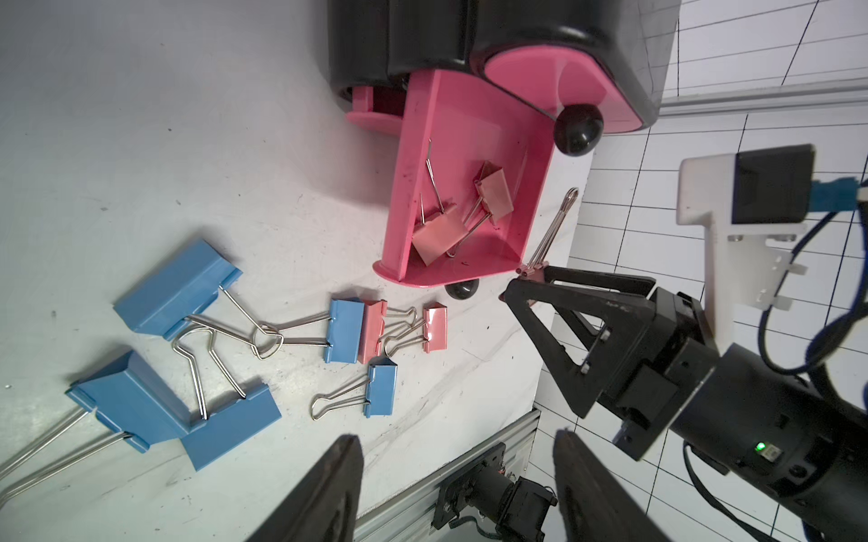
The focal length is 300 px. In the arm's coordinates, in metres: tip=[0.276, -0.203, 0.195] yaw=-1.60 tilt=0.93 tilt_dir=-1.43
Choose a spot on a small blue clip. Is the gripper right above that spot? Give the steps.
Small blue clip: pixel (179, 290)
Spot straight below the gripper: (228, 299)
Error right in the picture: about -0.025 m
Error up in the picture: about 0.017 m
Picture right, in the arm's axes = (cos(yaw), sin(yaw)) = (cos(-1.60), sin(-1.60)) = (-0.029, -1.000)
Picture up, in the arm's axes = (-sin(yaw), cos(yaw)) = (1.000, -0.029)
Move = error right * picture right + error up * picture up = -0.025 * (-0.029, -1.000) + 0.017 * (1.000, -0.029) = (0.018, 0.025) m
Goal = tip + move = (0.276, -0.203) + (0.018, 0.025) = (0.294, -0.178) m
Length of the move = sqrt(0.018^2 + 0.025^2) = 0.031 m
Lined up (within 0.02 m)? 0.031 >= 0.02, so no
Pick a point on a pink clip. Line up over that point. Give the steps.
Pink clip: pixel (435, 311)
Spot straight below the gripper: (228, 299)
Error right in the picture: about 0.188 m
Error up in the picture: about -0.076 m
Picture right, in the arm's axes = (cos(yaw), sin(yaw)) = (cos(-1.60), sin(-1.60)) = (-0.029, -1.000)
Picture up, in the arm's axes = (-sin(yaw), cos(yaw)) = (1.000, -0.029)
Move = error right * picture right + error up * picture up = 0.188 * (-0.029, -1.000) + (-0.076) * (1.000, -0.029) = (-0.081, -0.186) m
Goal = tip + move = (0.276, -0.203) + (-0.081, -0.186) = (0.195, -0.389) m
Length of the move = sqrt((-0.081)^2 + (-0.186)^2) = 0.203 m
Lined up before the move (within 0.02 m)? 0.203 >= 0.02, so no
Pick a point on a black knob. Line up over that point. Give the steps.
Black knob: pixel (580, 119)
Spot straight below the gripper: (228, 299)
Error right in the picture: about 0.150 m
Error up in the picture: about 0.100 m
Picture right, in the arm's axes = (cos(yaw), sin(yaw)) = (cos(-1.60), sin(-1.60)) = (-0.029, -1.000)
Picture up, in the arm's axes = (-sin(yaw), cos(yaw)) = (1.000, -0.029)
Move = error right * picture right + error up * picture up = 0.150 * (-0.029, -1.000) + 0.100 * (1.000, -0.029) = (0.096, -0.153) m
Goal = tip + move = (0.276, -0.203) + (0.096, -0.153) = (0.372, -0.356) m
Length of the move = sqrt(0.096^2 + (-0.153)^2) = 0.181 m
Lined up before the move (within 0.02 m)? 0.181 >= 0.02, so no
